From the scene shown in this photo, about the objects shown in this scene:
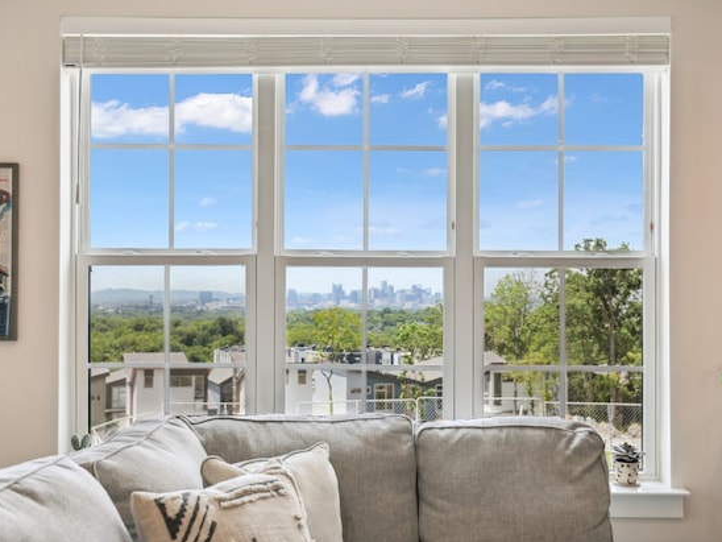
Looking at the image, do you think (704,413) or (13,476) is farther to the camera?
(704,413)

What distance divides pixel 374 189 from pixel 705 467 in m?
1.66

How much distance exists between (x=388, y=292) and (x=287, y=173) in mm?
622

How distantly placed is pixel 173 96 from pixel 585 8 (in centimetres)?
165

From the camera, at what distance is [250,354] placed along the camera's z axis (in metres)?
2.94

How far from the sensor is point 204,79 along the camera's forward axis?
2.97 m

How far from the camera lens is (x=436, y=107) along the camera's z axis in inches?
116

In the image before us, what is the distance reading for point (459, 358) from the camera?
2.92 m

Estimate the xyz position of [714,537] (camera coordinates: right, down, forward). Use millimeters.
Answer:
(1344, 1011, 2786)

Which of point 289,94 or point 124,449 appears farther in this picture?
point 289,94

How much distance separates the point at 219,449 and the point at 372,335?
0.88 metres

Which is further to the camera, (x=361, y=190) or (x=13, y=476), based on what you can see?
(x=361, y=190)

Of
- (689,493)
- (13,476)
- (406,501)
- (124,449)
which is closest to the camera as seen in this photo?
(13,476)

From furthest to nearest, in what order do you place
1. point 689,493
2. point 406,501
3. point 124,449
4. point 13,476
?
1. point 689,493
2. point 406,501
3. point 124,449
4. point 13,476

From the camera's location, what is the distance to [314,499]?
2.00 m

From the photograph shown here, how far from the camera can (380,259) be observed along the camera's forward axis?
2940 mm

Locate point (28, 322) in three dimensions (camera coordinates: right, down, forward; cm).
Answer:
(-127, 20, 285)

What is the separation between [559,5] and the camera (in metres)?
2.83

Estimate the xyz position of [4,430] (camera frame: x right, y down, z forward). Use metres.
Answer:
(-1.36, 0.61, 2.84)

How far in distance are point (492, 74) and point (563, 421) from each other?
1.40 metres

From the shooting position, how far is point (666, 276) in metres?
2.84

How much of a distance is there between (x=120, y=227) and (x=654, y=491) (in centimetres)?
230

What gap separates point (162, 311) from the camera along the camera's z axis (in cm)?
295
